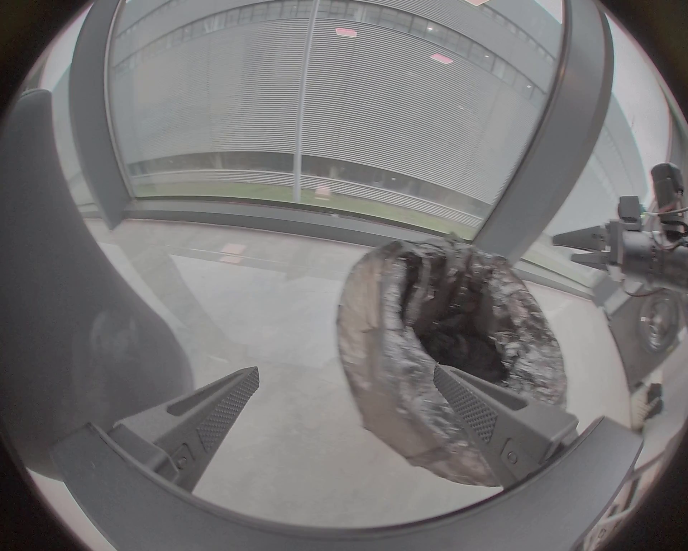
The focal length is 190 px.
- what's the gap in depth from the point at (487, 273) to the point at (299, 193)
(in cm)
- Just about 32.3 cm.
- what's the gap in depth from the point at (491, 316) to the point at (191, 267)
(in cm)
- Just about 19.7 cm.
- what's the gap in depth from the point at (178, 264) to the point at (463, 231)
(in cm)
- Just about 18.8 cm.
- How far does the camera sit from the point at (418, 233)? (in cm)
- Approximately 56.6 cm.
